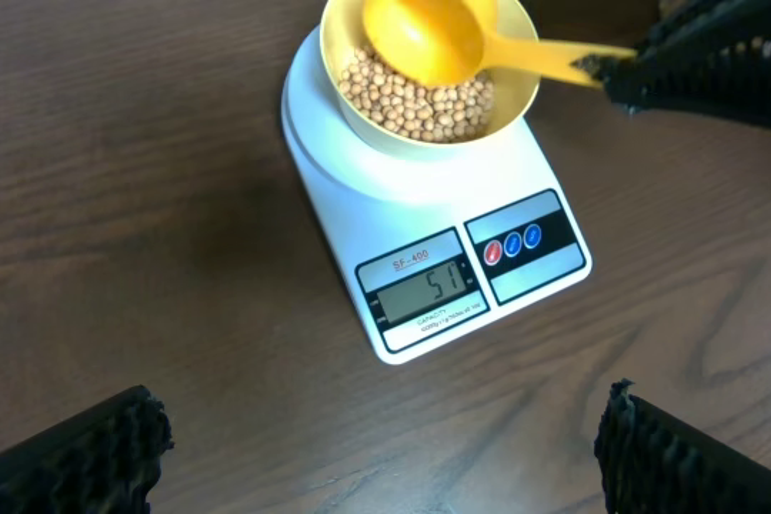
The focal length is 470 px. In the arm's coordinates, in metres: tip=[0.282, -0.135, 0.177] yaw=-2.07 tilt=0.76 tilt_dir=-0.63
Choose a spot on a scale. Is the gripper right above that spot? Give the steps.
Scale: pixel (454, 234)
Spot straight below the gripper: (344, 407)
Gap right in the picture ≈ 0.061 m
Gap up in the picture ≈ 0.101 m
Picture right, in the arm's axes = (cos(yaw), sin(yaw)) = (cos(-2.07), sin(-2.07)) = (-0.479, -0.878)
Picture up, in the arm's axes = (-sin(yaw), cos(yaw)) = (0.878, -0.479)
Move = gap right · picture right + gap up · picture up = 0.061 · (-0.479, -0.878) + 0.101 · (0.878, -0.479) = (0.059, -0.102) m
Goal = tip + move = (0.282, -0.135) + (0.059, -0.102) = (0.341, -0.237) m
Length of the move = √(0.059² + (-0.102)²) = 0.118 m
Lined up (within 0.02 m)? 0.118 ≥ 0.02, so no
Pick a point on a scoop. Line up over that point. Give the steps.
Scoop: pixel (431, 36)
Spot straight below the gripper: (344, 407)
Gap right in the picture ≈ 0.033 m
Gap up in the picture ≈ 0.181 m
Picture right, in the arm's axes = (cos(yaw), sin(yaw)) = (cos(-2.07), sin(-2.07)) = (-0.479, -0.878)
Picture up, in the arm's axes = (-sin(yaw), cos(yaw)) = (0.878, -0.479)
Move = gap right · picture right + gap up · picture up = 0.033 · (-0.479, -0.878) + 0.181 · (0.878, -0.479) = (0.143, -0.116) m
Goal = tip + move = (0.282, -0.135) + (0.143, -0.116) = (0.425, -0.251) m
Length of the move = √(0.143² + (-0.116)²) = 0.184 m
Lined up to begin with (within 0.02 m)? 0.184 ≥ 0.02, so no
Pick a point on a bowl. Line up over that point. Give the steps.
Bowl: pixel (343, 36)
Spot straight below the gripper: (344, 407)
Gap right in the picture ≈ -0.012 m
Gap up in the picture ≈ 0.197 m
Picture right, in the arm's axes = (cos(yaw), sin(yaw)) = (cos(-2.07), sin(-2.07)) = (-0.479, -0.878)
Picture up, in the arm's axes = (-sin(yaw), cos(yaw)) = (0.878, -0.479)
Move = gap right · picture right + gap up · picture up = -0.012 · (-0.479, -0.878) + 0.197 · (0.878, -0.479) = (0.179, -0.084) m
Goal = tip + move = (0.282, -0.135) + (0.179, -0.084) = (0.461, -0.219) m
Length of the move = √(0.179² + (-0.084)²) = 0.198 m
Lined up to begin with (within 0.02 m)? 0.198 ≥ 0.02, so no
